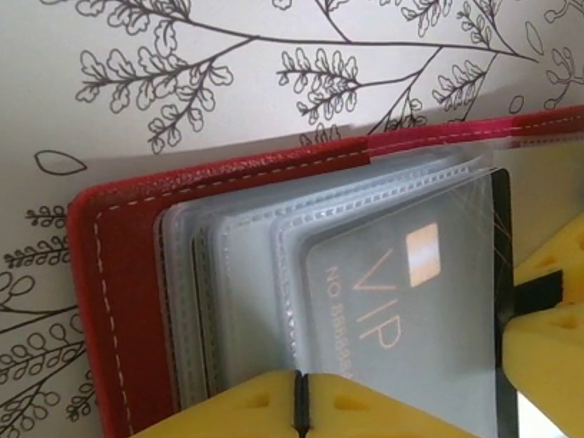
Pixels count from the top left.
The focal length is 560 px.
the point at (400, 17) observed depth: 11.1 centimeters
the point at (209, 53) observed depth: 8.9 centimeters
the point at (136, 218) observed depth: 8.1 centimeters
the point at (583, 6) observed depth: 15.0 centimeters
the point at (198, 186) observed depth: 8.7 centimeters
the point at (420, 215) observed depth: 10.4 centimeters
